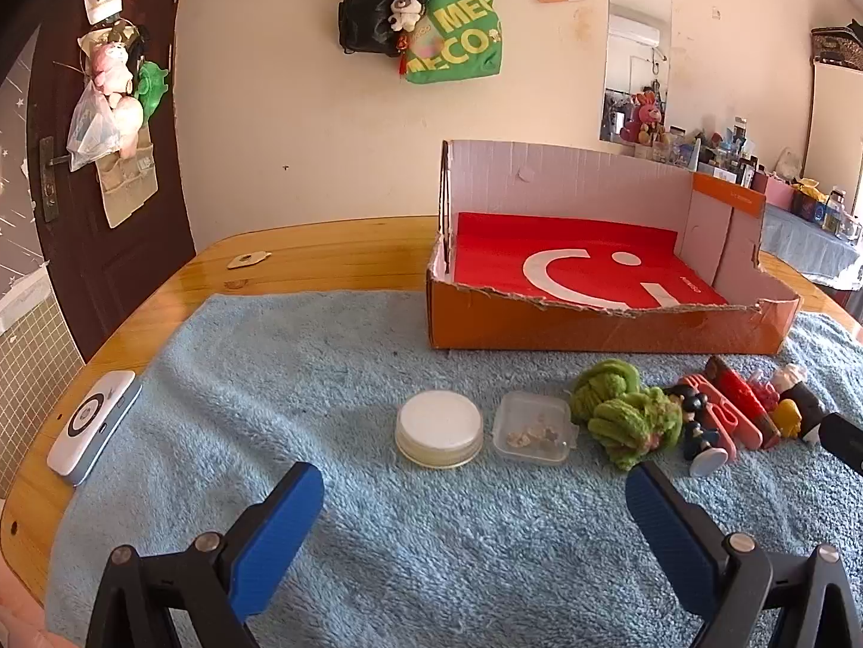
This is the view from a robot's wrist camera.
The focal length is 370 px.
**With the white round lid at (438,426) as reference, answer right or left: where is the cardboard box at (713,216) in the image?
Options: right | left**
right

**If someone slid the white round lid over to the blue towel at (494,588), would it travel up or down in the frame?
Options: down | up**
down

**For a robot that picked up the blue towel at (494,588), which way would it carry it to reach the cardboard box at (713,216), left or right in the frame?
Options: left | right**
right

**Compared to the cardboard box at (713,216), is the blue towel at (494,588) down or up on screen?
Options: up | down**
down

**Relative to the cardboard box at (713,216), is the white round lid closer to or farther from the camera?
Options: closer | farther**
closer

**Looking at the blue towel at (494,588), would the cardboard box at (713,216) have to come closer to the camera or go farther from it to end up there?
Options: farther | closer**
closer

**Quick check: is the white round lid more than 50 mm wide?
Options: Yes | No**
No

